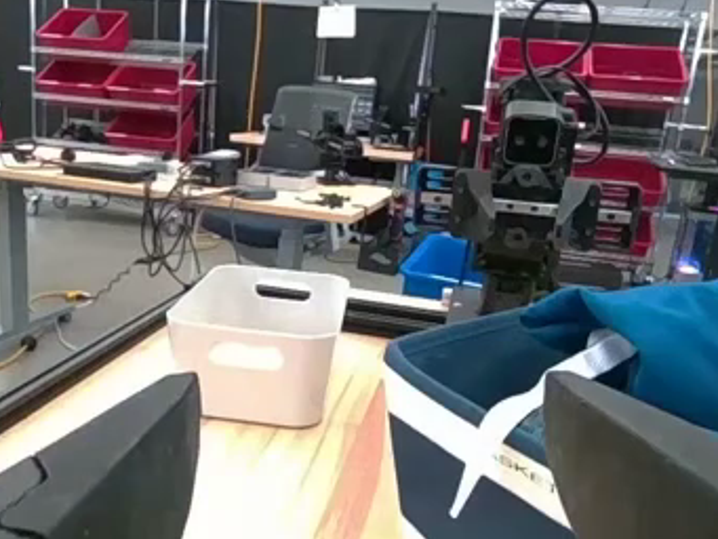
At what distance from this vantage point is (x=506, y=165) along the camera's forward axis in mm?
616

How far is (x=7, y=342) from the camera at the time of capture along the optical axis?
2683 millimetres

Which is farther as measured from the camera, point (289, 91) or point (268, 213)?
point (289, 91)

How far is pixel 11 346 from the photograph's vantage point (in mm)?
2693

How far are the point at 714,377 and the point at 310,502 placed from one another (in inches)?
10.33

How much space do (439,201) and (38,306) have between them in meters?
2.931

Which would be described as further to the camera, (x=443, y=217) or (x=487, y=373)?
(x=443, y=217)

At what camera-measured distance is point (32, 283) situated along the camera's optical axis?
10.770 feet

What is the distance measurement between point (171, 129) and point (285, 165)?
87.88 inches

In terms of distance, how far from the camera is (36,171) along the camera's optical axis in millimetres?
2216

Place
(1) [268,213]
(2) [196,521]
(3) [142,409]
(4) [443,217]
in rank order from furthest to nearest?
(1) [268,213], (4) [443,217], (2) [196,521], (3) [142,409]

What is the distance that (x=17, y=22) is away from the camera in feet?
16.089

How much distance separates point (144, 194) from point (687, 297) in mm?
1995

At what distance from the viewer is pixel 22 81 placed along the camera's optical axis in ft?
16.095

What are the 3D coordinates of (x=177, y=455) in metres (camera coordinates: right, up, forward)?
(-0.025, -0.025, 0.091)

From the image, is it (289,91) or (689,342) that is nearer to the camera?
(689,342)

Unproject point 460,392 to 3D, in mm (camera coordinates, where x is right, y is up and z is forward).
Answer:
(61, -76, 422)

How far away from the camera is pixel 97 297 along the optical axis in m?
3.258

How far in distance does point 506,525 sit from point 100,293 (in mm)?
3266

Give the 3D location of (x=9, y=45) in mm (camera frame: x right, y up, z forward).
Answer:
(-2600, 1665, 4915)

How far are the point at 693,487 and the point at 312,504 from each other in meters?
0.415

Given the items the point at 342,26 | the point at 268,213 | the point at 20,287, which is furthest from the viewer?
the point at 342,26

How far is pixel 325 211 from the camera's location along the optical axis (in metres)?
2.073
